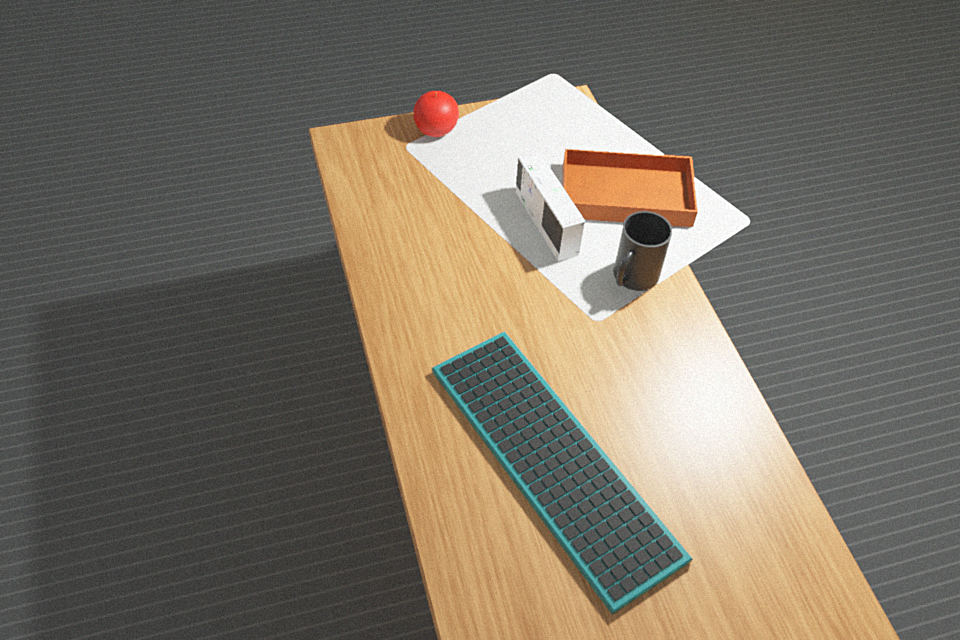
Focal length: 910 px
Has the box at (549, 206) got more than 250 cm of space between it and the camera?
Nope.
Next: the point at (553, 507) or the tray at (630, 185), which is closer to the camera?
The point at (553, 507).
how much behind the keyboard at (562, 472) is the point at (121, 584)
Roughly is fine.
55 cm.
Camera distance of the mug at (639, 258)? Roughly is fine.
141 cm.
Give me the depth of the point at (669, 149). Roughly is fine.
263 cm.
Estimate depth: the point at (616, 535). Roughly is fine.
119 cm.
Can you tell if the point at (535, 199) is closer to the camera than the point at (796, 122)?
Yep.
